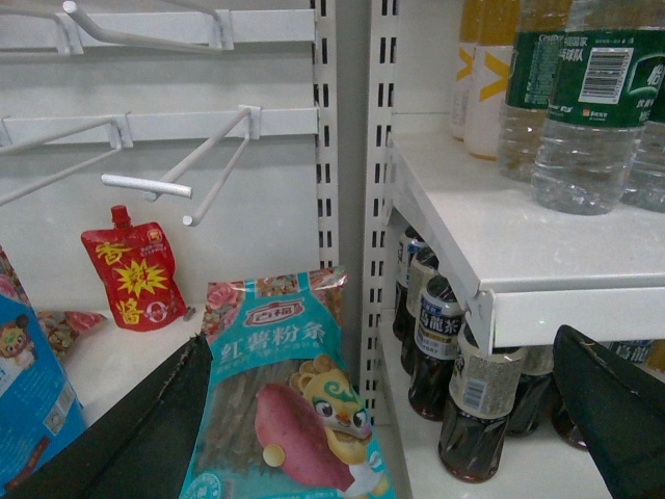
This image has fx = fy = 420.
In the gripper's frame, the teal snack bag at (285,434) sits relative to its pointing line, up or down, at 0.247 meters down.
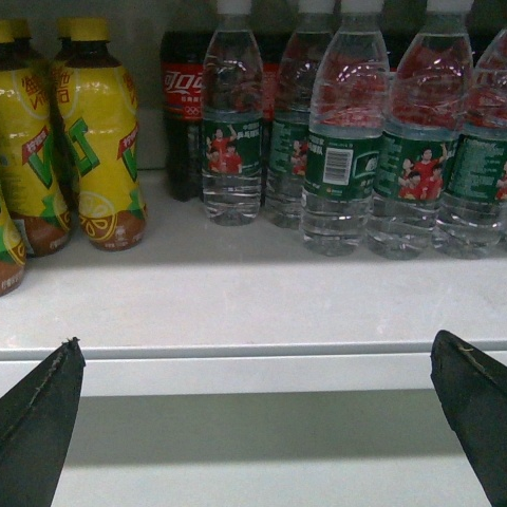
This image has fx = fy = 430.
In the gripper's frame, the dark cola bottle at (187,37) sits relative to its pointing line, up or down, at 0.051 meters up.
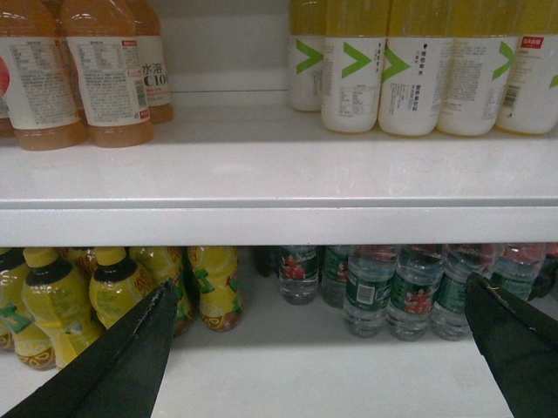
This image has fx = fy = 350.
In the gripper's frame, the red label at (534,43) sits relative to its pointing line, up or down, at 0.045 meters up.
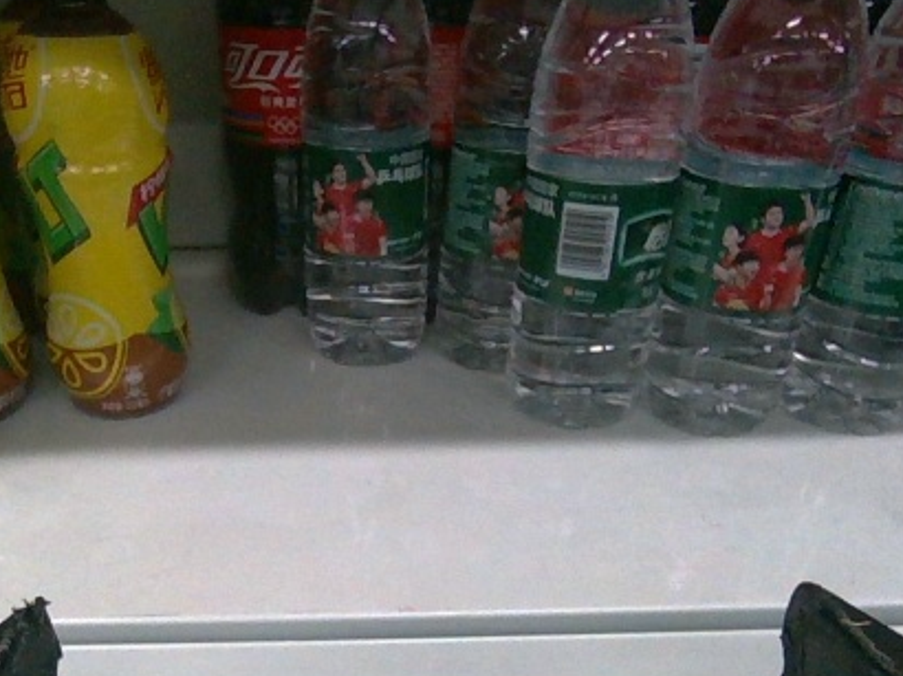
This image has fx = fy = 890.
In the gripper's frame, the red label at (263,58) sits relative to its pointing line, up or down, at 0.013 meters up.
